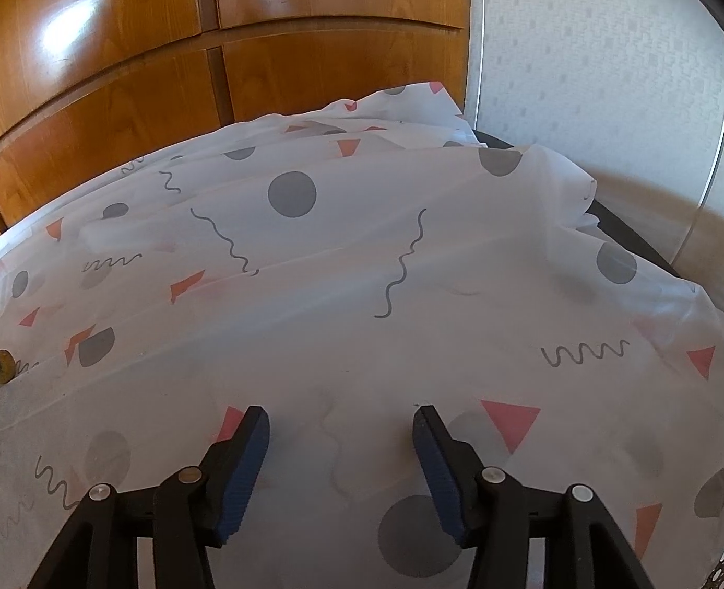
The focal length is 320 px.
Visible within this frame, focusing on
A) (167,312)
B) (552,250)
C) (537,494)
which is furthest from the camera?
(552,250)

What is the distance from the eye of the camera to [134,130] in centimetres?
29.3

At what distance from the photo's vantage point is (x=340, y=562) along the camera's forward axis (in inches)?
3.13

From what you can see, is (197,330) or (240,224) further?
(240,224)

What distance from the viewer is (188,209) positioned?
0.200 meters

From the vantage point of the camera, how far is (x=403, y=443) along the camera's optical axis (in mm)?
114

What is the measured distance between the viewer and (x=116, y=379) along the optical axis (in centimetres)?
12.8

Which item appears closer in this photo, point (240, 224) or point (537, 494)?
point (537, 494)

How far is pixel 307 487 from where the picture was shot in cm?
10.0

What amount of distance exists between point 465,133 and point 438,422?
373 millimetres

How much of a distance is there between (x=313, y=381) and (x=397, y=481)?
0.055 metres

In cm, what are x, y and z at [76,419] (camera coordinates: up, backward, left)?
(-6.2, -10.8, 14.9)

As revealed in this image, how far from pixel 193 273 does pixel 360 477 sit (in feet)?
0.528

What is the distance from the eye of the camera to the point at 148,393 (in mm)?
124

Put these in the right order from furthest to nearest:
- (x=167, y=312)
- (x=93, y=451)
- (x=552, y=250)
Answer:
1. (x=552, y=250)
2. (x=167, y=312)
3. (x=93, y=451)

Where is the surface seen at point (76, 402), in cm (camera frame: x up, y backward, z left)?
(-5.5, -11.5, 15.5)

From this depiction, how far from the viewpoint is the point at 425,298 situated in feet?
0.547

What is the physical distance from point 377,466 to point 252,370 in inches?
2.74

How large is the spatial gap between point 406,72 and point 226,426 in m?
0.502

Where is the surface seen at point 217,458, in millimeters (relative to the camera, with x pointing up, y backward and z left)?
(-47, -77, 41)

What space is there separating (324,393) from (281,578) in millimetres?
78

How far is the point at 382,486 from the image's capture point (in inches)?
3.98

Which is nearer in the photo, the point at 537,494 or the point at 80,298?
the point at 537,494
